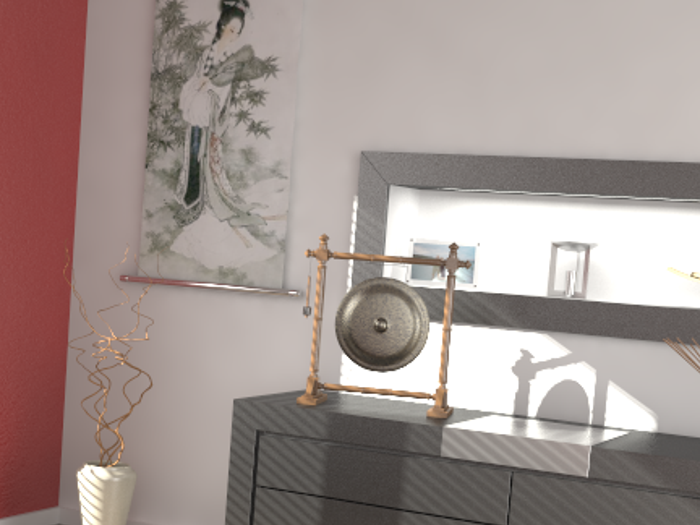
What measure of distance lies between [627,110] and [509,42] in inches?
16.5

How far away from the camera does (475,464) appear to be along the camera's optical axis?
152 inches

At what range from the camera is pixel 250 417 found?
4122 mm

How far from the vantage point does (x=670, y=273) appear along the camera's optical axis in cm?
445

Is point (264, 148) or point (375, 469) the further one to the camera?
point (264, 148)

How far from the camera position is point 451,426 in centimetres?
387

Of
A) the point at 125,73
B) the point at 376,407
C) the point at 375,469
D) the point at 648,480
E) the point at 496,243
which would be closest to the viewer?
the point at 648,480

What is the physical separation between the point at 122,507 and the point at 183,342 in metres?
0.67

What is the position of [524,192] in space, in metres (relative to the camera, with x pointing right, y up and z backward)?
(0.52, 0.21, -4.45)

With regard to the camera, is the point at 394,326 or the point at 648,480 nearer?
the point at 648,480

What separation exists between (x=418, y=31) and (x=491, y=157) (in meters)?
0.47

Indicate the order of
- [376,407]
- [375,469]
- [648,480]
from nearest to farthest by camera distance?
[648,480], [375,469], [376,407]

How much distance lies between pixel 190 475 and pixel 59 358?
648 mm

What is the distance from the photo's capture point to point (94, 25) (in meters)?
5.05

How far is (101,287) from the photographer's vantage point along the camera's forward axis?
16.5 ft

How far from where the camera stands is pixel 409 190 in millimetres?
4706

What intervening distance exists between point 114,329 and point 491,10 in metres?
1.68

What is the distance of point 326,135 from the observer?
15.3 feet

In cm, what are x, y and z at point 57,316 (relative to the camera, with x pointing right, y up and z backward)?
(-103, -19, -501)

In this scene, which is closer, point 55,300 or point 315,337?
point 315,337

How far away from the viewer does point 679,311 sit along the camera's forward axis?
4.16 meters

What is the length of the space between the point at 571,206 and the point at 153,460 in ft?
5.41

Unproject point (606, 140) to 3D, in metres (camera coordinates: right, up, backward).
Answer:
(0.74, 0.35, -4.28)
